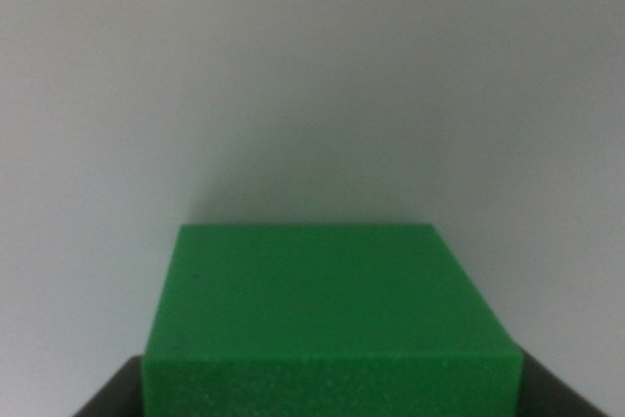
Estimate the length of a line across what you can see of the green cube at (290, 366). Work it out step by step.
Real size ≈ 5.1 cm
Edge pixels: (144, 366), (520, 366)
Apparent size = 520 − 144 = 376 px
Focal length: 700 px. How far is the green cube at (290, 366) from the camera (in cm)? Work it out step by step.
Depth = focal length × real size / apparent size = 700 × 5.1 / 376 = 9.5 cm
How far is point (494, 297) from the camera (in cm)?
15.4
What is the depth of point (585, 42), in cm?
13.9
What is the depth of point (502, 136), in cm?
14.3
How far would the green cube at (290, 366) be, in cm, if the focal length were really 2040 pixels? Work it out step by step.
Depth = focal length × real size / apparent size = 2040 × 5.1 / 376 = 27.7 cm
